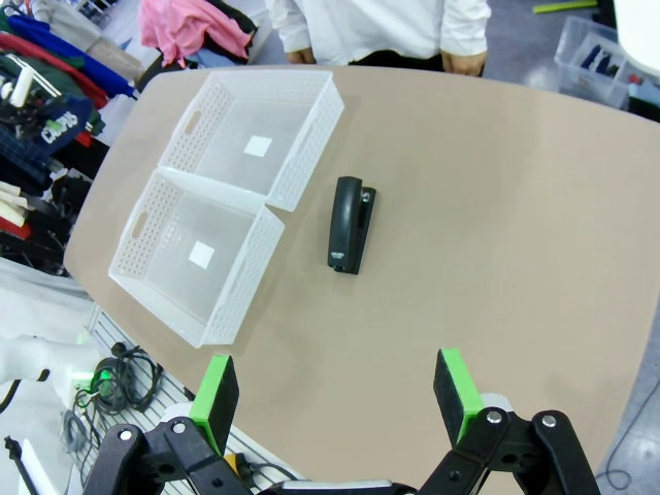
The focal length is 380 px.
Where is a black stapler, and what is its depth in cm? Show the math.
Location: (354, 200)
Opposite edges: (340, 272), (358, 179)
Apparent size = sqrt((358 - 340)^2 + (272 - 179)^2) = 95 px
Actual size ≈ 11.6 cm
Distance from the camera = focal length * actual size / apparent size = 380 * 11.6 / 95 = 46.4 cm
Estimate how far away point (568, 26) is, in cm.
116.1
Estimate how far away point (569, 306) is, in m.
0.35
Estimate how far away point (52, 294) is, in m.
1.72
